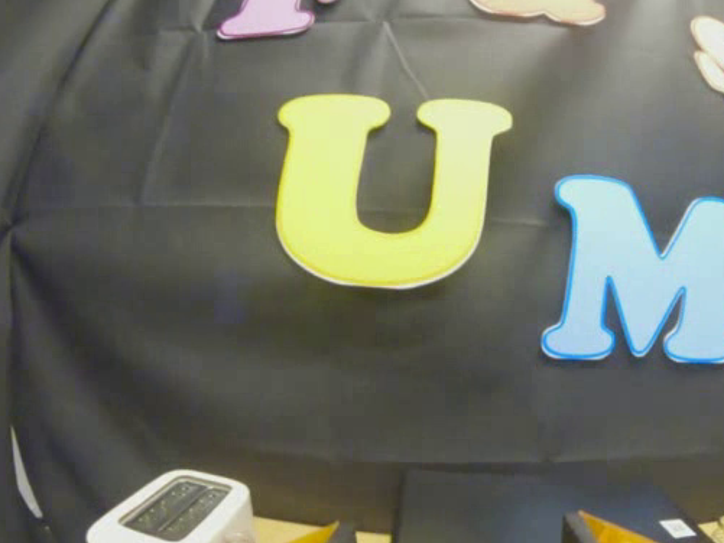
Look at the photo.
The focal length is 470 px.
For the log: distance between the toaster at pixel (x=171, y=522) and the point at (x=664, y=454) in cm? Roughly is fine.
75cm.
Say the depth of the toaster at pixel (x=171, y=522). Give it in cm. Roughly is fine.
42cm.
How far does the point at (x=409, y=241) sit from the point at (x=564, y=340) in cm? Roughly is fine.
28cm.
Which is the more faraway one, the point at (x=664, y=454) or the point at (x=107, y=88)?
The point at (x=107, y=88).
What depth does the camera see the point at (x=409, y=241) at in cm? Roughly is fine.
65cm.
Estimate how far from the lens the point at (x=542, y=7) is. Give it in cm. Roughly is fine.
66cm.
